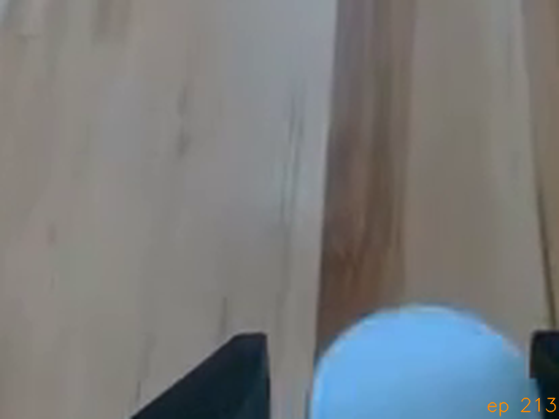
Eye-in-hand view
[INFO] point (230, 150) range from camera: 19.0 centimetres.
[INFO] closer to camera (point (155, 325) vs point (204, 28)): Point (155, 325).
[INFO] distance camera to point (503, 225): 17.8 centimetres.
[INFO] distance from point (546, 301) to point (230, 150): 7.3 centimetres.
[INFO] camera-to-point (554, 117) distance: 19.1 centimetres.
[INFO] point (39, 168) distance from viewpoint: 19.0 centimetres.
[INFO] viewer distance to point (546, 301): 17.0 centimetres.
